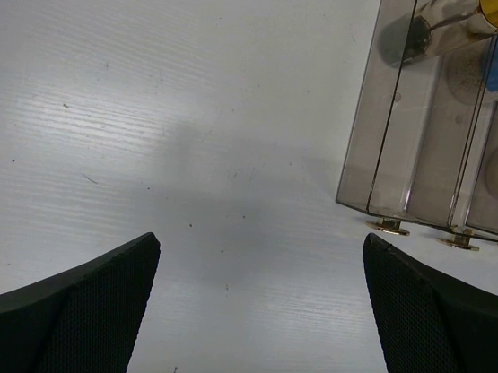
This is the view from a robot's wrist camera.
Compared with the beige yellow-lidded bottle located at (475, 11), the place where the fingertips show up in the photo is lower.
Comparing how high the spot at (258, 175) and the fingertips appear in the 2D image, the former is higher.
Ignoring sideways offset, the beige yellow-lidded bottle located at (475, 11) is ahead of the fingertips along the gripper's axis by 15.8 cm.
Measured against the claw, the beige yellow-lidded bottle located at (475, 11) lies right.
